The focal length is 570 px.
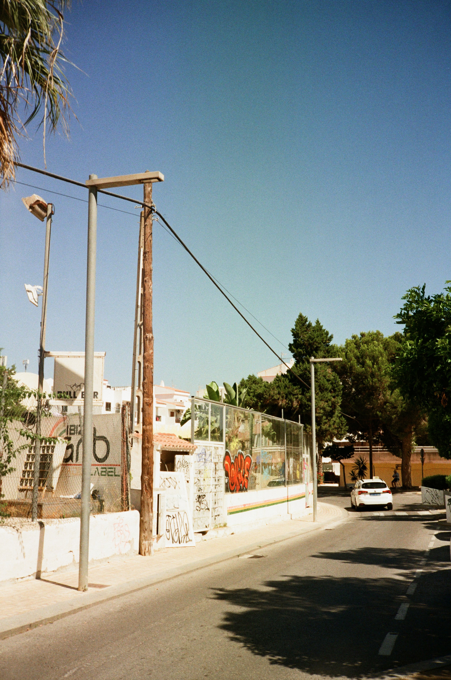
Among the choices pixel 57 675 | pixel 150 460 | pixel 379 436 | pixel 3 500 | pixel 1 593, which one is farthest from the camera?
pixel 379 436

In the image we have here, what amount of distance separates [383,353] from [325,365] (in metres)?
7.22

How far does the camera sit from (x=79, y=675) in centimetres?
534

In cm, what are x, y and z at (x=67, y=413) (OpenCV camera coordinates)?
(-411, 191, 1477)

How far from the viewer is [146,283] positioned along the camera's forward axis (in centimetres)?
1345

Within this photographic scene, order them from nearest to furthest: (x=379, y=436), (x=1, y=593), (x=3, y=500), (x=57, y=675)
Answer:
(x=57, y=675), (x=1, y=593), (x=3, y=500), (x=379, y=436)

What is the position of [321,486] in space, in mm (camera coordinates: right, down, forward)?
(9926, 15164, 58500)

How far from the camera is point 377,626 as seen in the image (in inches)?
278

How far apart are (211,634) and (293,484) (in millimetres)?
23624

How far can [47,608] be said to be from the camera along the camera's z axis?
7.82 metres

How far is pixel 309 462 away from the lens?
38.2 meters

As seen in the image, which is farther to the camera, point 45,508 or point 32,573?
point 45,508

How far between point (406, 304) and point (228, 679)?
62.4ft

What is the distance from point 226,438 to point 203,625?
12119 millimetres

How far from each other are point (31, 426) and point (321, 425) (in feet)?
105

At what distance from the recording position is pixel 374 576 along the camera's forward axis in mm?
10664

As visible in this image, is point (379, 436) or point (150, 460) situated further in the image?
point (379, 436)

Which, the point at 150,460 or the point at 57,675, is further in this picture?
the point at 150,460

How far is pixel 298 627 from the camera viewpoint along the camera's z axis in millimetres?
6984

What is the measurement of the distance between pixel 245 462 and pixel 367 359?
2796 cm

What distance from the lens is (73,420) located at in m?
15.5

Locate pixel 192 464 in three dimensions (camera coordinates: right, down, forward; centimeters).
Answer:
(-93, 352, 1596)

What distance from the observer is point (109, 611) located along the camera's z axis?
7988 millimetres
